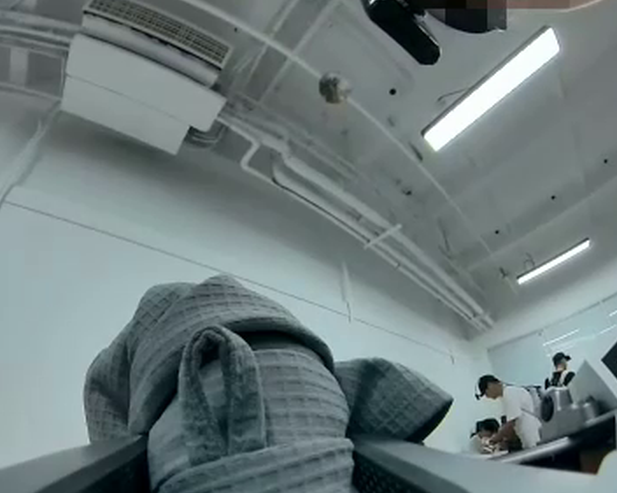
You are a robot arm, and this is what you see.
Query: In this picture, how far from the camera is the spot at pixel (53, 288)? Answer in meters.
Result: 0.90
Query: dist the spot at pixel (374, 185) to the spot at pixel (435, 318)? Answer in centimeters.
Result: 249
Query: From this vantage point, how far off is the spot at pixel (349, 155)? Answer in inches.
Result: 117
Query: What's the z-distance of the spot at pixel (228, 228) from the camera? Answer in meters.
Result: 1.99
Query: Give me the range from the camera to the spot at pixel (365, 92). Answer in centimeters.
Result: 245
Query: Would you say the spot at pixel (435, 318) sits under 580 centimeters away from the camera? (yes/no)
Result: Yes
